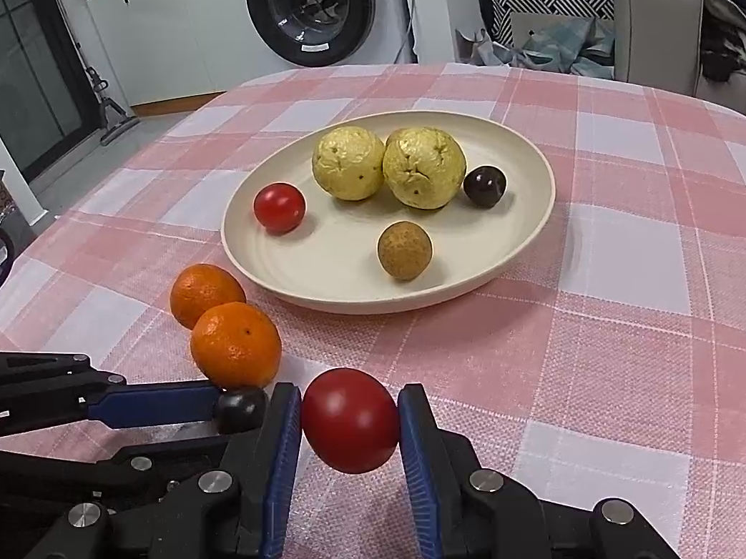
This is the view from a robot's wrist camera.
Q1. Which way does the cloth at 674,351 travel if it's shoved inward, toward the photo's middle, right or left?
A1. left

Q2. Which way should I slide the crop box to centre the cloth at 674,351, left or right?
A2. right

